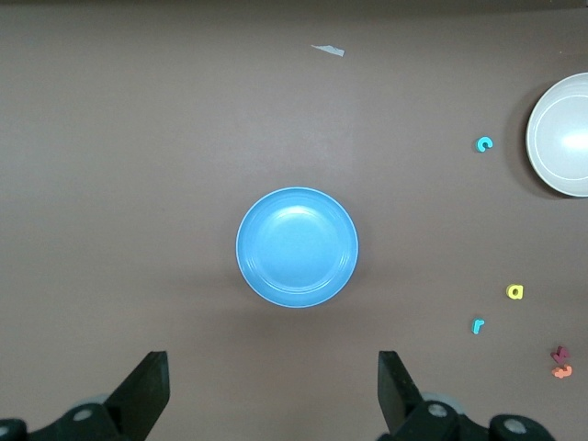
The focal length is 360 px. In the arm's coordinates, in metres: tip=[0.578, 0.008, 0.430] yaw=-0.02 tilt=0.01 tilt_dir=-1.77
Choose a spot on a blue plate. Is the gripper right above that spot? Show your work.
Blue plate: pixel (297, 236)
Going straight down, the gripper lands at: (291, 235)
Error right in the image: about 0.009 m
Error up in the image: about -0.002 m
Image right, in the arm's axes = (cos(yaw), sin(yaw)) = (cos(-0.02), sin(-0.02)) = (1.000, -0.020)
Image up, in the arm's axes = (-sin(yaw), cos(yaw)) = (0.020, 1.000)
Move = error right * image right + error up * image up = 0.009 * (1.000, -0.020) + (-0.002) * (0.020, 1.000) = (0.009, -0.002) m
New position = tip + move = (0.578, 0.008) + (0.009, -0.002) = (0.587, 0.006) m
Length of the move = sqrt(0.009^2 + (-0.002)^2) = 0.009 m
Lined up (within 0.02 m)? 0.009 < 0.02, so yes
